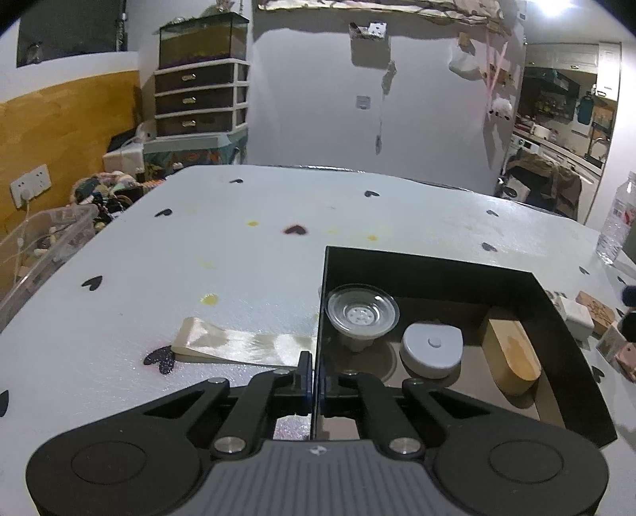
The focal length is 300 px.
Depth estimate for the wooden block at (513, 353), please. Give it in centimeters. around 20.3 centimeters
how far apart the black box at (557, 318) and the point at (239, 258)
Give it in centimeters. around 32.0 centimeters
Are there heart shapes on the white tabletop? Yes, dark heart shapes are scattered across the tabletop.
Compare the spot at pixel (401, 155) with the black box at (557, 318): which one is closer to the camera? the black box at (557, 318)
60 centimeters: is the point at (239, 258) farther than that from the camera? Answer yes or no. no
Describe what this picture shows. A black gripper reaches over a white table toward an open black box holding a few small objects, with a strip of shiny ribbon to its left and a room with drawers and a kitchen area behind.
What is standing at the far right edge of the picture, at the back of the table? It is a clear plastic bottle.
